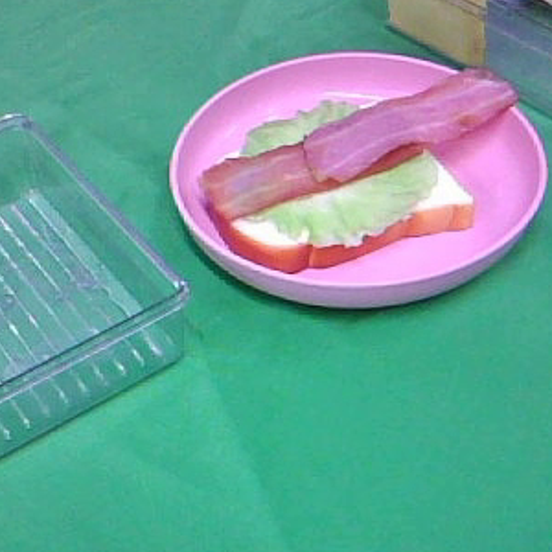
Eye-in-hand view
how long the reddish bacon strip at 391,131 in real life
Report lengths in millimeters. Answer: 191
